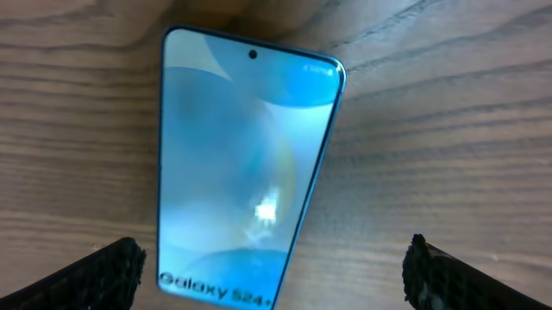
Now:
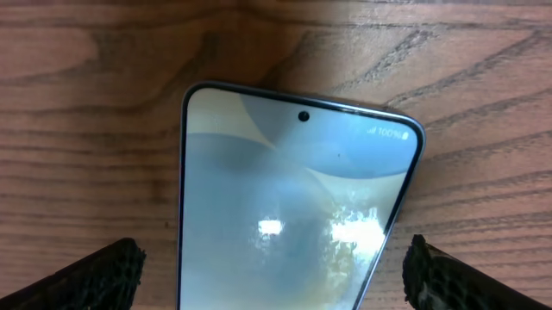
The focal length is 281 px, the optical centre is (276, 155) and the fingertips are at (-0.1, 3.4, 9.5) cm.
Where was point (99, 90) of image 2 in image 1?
[97, 31]
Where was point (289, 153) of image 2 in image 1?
[243, 85]
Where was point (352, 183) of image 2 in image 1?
[292, 112]
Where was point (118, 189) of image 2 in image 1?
[110, 117]
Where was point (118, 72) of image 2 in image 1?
[112, 16]
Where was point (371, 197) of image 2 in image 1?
[307, 124]
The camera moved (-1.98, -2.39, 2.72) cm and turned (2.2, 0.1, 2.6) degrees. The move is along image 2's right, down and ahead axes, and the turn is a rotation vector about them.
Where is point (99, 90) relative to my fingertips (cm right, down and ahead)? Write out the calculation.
Match in image 1: (97, 31)
Lens distortion: small
Corrected for the turn = (97, 31) rotated by (-2.2, -0.1, -2.6) degrees = (94, 52)
Parallax in y = 52 − 90 = -38 px
Pixels from centre = 52 − 155 = -103 px
Depth = (focal length × move down − pixels from centre × move ahead) / parallax = (281 × (-2.39) − (-103) × 2.72) / (-38) = (-671.59 − (-280.16)) / (-38) = -391.43 / (-38) = 10.3 cm
Right of the camera = (x − centre x) × depth / focal length = (99 − 276) × 10.3 / 281 = -6.5 cm
Down from the camera = (y − centre y) × depth / focal length = (90 − 155) × 10.3 / 281 = -2.4 cm
From the fingertips = (right, down, depth) − fingertips = (-6.5, -2.4, 10.3) − (-0.1, 3.4, 9.5) = (-6.4, -5.8, 0.8) cm
Between the fingers? no
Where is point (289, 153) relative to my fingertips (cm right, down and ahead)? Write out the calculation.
Match in image 1: (243, 85)
Lens distortion: small
Corrected for the turn = (243, 85) rotated by (-2.2, -0.1, -2.6) degrees = (240, 98)
Parallax in y = 98 − 153 = -55 px
Pixels from centre = 98 − 155 = -57 px
Depth = (focal length × move down − pixels from centre × move ahead) / parallax = (281 × (-2.39) − (-57) × 2.72) / (-55) = (-671.59 − (-155.04)) / (-55) = -516.55 / (-55) = 9.4 cm
Right of the camera = (x − centre x) × depth / focal length = (289 − 276) × 9.4 / 281 = 0.4 cm
Down from the camera = (y − centre y) × depth / focal length = (153 − 155) × 9.4 / 281 = -0.1 cm
From the fingertips = (right, down, depth) − fingertips = (0.4, -0.1, 9.4) − (-0.1, 3.4, 9.5) = (0.5, -3.5, -0.1) cm
Between the fingers? no
